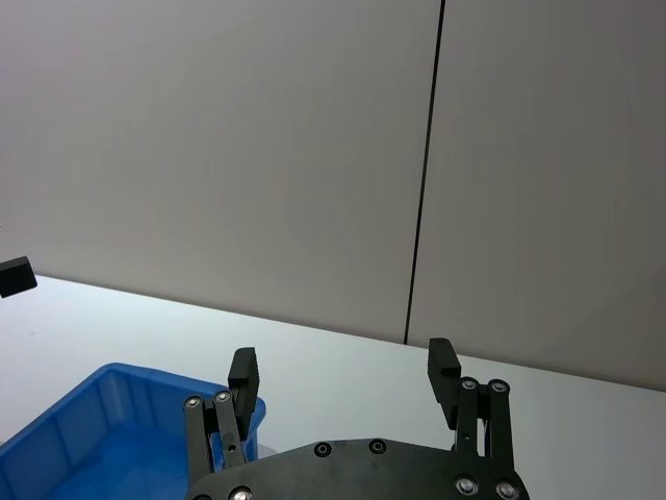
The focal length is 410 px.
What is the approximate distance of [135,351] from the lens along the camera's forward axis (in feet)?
1.776

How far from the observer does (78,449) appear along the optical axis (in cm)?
37.5

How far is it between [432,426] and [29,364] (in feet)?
1.640

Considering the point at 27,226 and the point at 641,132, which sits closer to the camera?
the point at 641,132

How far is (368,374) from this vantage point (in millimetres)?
509

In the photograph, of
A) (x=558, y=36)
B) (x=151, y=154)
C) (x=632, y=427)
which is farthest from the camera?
(x=151, y=154)

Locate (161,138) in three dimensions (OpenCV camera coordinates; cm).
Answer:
(-23.7, -15.7, 57.0)

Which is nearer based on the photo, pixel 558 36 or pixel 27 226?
pixel 558 36

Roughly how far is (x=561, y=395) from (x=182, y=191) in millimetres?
560

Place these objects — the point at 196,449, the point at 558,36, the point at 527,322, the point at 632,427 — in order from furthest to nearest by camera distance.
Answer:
the point at 527,322 > the point at 632,427 > the point at 558,36 > the point at 196,449

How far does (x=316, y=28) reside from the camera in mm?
462

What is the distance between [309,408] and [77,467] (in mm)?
226

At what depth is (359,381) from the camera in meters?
0.497

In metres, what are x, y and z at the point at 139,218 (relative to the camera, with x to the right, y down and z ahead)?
(-0.296, -0.050, 0.630)

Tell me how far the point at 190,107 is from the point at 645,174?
1.753 feet

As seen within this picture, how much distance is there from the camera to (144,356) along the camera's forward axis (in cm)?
53.3

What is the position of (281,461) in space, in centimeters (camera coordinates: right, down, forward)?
(-1.2, 5.2, 10.1)

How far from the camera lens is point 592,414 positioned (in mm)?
452

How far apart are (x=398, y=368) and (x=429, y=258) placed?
144 mm

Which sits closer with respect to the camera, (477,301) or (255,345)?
(477,301)

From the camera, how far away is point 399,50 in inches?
17.53

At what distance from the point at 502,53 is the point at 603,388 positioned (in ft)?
1.327

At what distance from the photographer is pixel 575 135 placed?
421 mm
